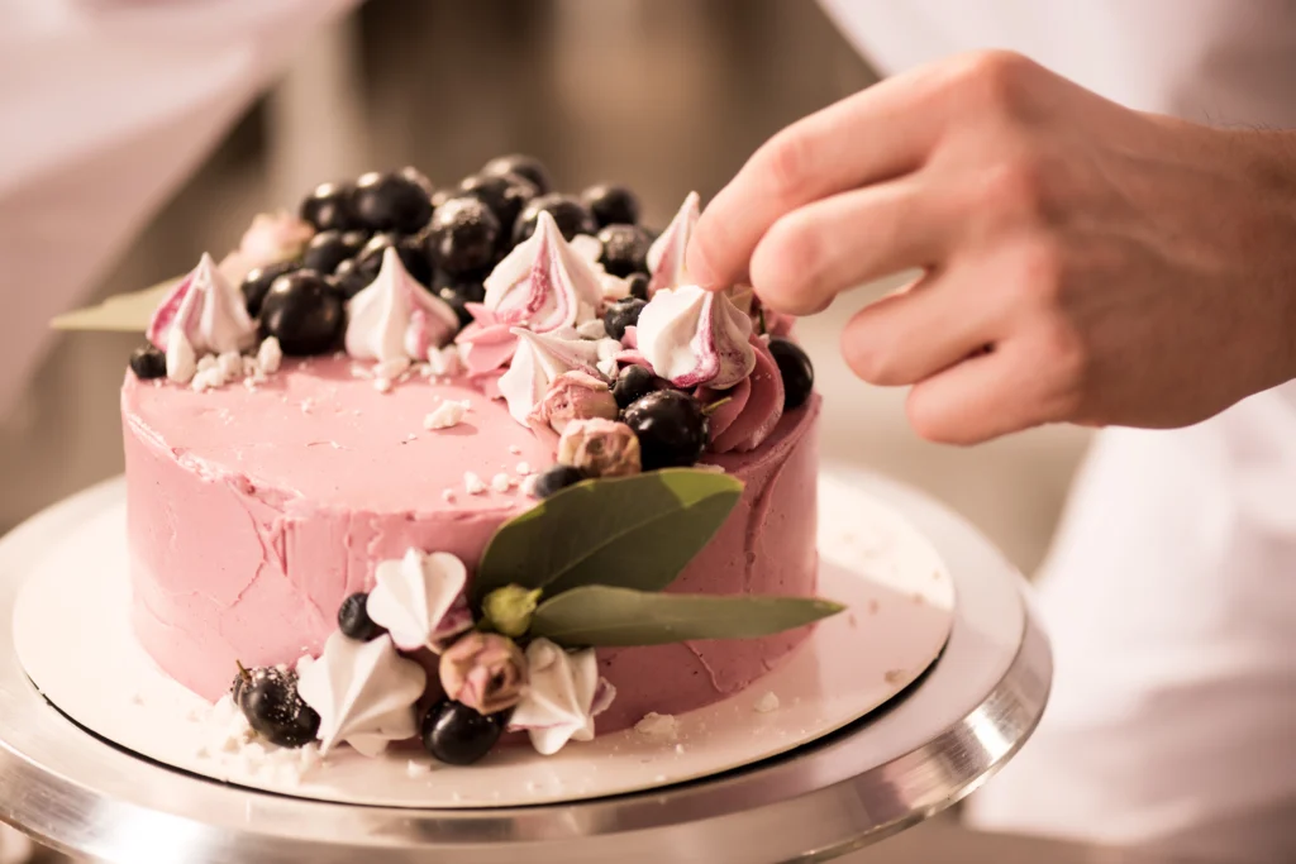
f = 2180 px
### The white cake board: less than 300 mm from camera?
No.

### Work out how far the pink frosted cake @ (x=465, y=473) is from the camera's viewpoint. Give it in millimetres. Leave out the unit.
476

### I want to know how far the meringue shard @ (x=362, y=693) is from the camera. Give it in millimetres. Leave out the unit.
452

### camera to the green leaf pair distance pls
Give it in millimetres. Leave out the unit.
456

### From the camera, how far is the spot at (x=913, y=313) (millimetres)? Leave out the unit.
425

